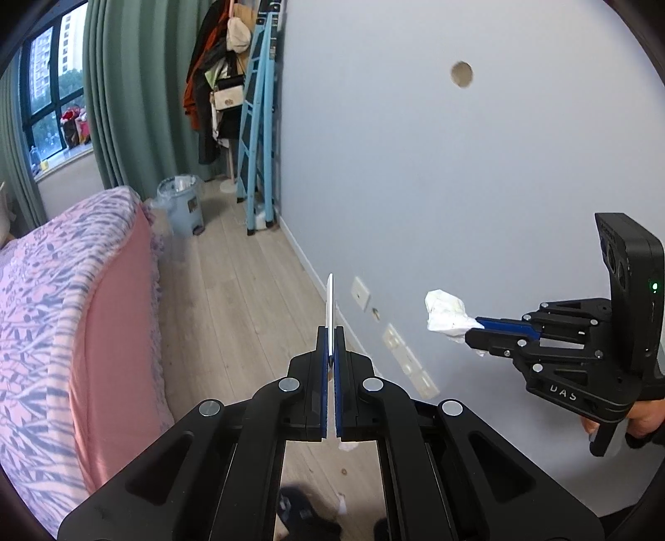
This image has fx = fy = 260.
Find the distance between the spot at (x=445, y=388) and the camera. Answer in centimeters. Depth: 51.7 centimeters.
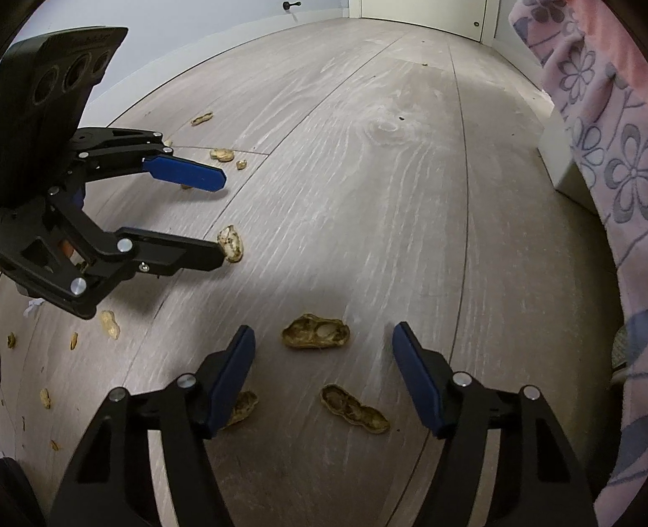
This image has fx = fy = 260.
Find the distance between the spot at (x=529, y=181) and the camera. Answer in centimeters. Depth: 17.8 centimeters.
